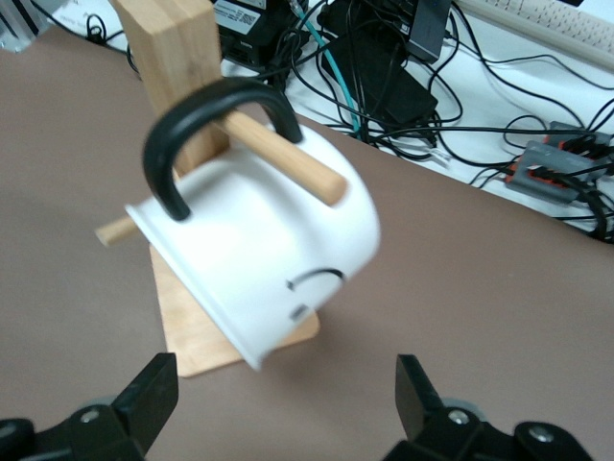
| fingertips → the cup handle near (224, 95) (cm) | 11.7 |
